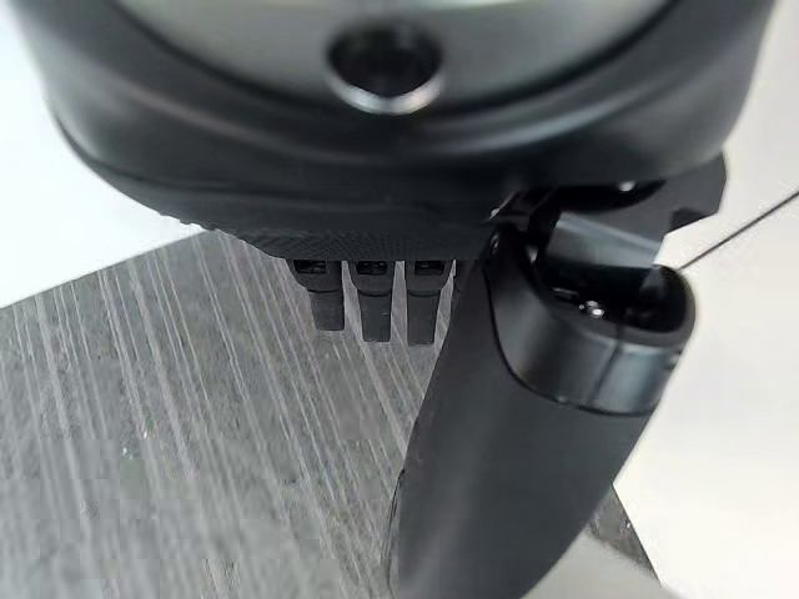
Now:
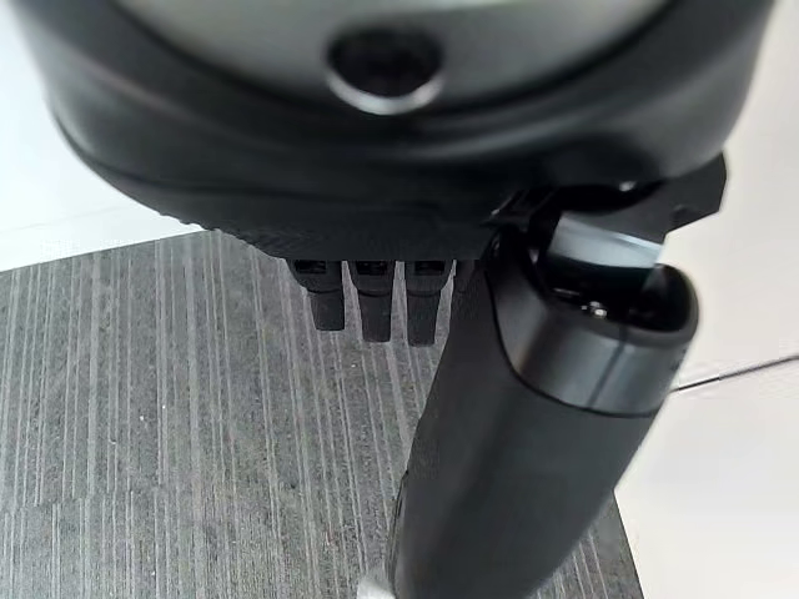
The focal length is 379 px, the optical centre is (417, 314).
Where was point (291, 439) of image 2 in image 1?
[281, 436]
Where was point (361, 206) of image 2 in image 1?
on the gripper
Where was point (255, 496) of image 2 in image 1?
[256, 497]
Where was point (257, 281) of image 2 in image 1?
[213, 292]
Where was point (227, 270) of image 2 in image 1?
[180, 287]
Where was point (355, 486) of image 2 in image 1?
[351, 465]
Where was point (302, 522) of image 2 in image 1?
[309, 511]
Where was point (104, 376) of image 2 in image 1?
[74, 418]
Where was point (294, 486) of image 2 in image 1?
[293, 479]
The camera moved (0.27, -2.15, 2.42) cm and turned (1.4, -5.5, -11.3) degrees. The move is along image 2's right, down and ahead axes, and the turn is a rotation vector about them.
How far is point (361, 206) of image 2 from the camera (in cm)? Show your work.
Same point in image 1: it moves with the camera, so can't triangulate
Estimated depth ≈ 6.1 cm
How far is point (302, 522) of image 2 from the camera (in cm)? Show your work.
Same point in image 1: (309, 511)
Lens distortion: small
With the camera's turn undone = (309, 511) rotated by (-1.4, 5.5, 11.3) degrees = (310, 496)
Disparity in y = 496 - 522 = -26 px
Pixels from centre = 496 - 314 = 182 px
Depth = (focal length × move down - pixels from centre × move ahead) / disparity = (379 × (-2.15) - 182 × 2.42) / (-26) = (-814.85 - 440.44) / (-26) = -1255.29 / (-26) = 48.3 cm
